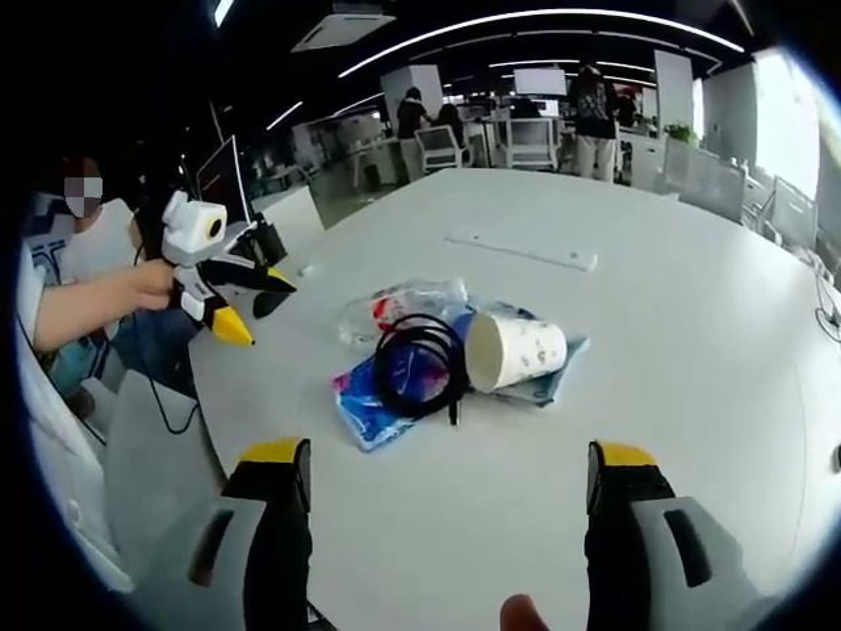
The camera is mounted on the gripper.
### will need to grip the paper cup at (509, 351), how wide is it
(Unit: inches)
2.2 in.

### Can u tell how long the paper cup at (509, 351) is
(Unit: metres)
0.095 m.

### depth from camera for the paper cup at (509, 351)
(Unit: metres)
0.217 m.

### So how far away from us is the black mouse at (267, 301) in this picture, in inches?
19.3 in.

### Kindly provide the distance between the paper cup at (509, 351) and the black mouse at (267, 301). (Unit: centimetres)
50.3 cm.

